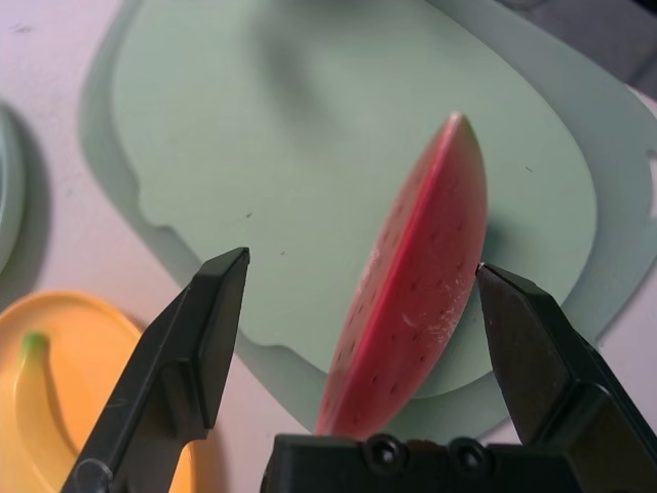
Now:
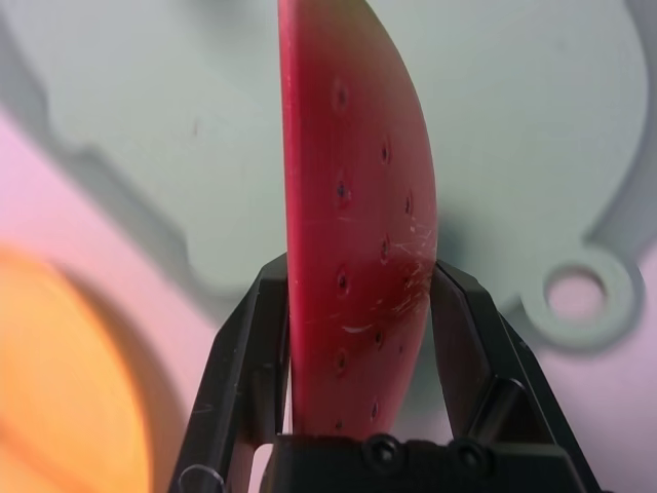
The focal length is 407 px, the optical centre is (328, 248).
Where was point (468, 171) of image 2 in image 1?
hidden
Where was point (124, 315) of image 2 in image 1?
hidden
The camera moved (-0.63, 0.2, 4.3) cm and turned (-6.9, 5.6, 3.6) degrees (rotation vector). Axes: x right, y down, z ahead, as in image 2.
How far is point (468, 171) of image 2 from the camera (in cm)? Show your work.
Same point in image 1: hidden, so can't triangulate
Estimated depth ≈ 14.9 cm
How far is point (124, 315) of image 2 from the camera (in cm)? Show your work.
Same point in image 1: hidden, so can't triangulate
Estimated depth ≈ 20.2 cm
